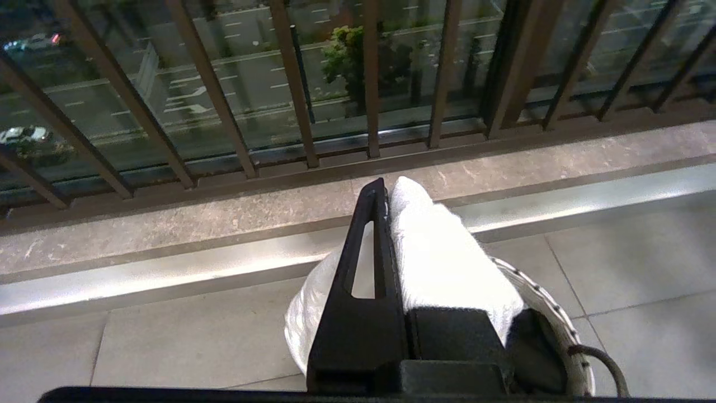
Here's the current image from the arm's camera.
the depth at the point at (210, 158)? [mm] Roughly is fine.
roughly 735 mm

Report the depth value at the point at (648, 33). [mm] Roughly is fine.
roughly 637 mm

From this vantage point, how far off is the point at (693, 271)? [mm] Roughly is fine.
roughly 909 mm

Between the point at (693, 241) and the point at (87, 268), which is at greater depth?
the point at (693, 241)

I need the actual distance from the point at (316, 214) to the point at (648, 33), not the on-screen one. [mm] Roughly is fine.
roughly 695 mm

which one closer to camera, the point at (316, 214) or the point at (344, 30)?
the point at (344, 30)

